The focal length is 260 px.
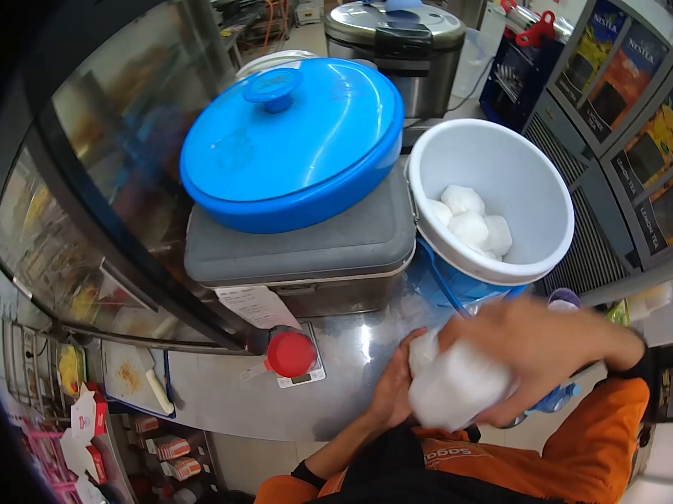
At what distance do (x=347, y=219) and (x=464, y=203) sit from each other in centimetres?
32.0

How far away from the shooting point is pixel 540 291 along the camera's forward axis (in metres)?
0.51

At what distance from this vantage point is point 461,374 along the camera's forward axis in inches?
5.79

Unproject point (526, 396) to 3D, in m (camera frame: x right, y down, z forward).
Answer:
(0.125, 0.100, 0.118)

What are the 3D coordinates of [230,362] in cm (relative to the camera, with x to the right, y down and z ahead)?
(-24.8, 24.9, 51.6)

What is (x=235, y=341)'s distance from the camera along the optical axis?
1.271ft

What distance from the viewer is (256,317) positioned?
0.33m

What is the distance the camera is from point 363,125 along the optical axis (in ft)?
0.70

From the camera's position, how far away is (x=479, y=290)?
345 mm

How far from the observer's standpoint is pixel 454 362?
151 mm

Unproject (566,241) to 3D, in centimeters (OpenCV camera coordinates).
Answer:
(29.8, -1.5, 23.7)

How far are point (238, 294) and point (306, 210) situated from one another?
0.12 metres

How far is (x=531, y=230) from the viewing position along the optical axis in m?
0.36

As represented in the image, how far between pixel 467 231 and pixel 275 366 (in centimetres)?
44.0

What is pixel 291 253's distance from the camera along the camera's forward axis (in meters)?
0.22

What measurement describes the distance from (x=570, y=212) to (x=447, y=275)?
0.21 m
